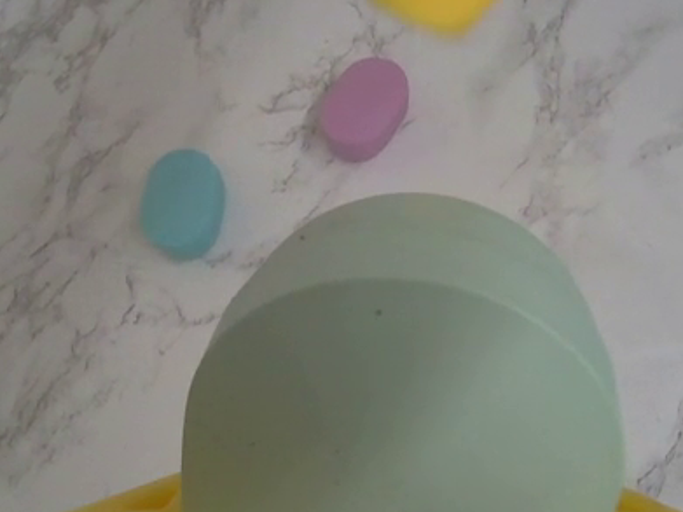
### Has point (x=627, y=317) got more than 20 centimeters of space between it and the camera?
Yes.

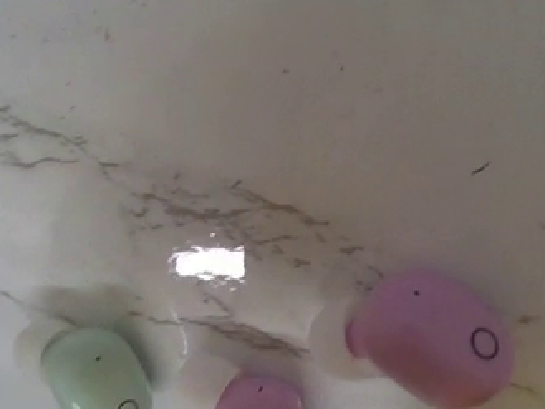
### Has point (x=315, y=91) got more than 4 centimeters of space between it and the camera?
Yes.

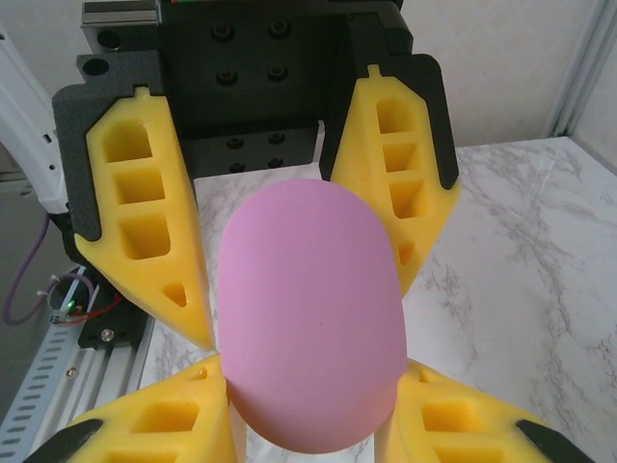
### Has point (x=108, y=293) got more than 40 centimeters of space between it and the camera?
Yes.

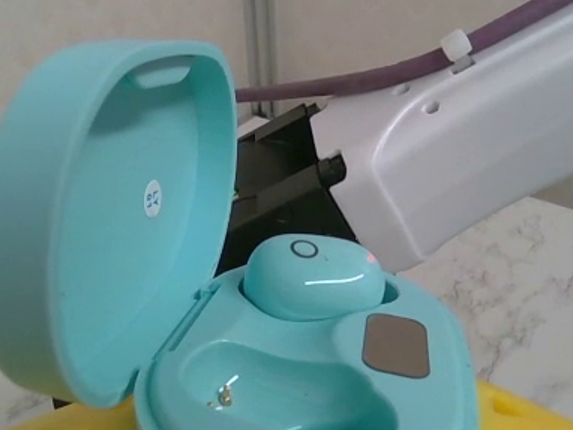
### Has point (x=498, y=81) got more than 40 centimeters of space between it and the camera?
No.

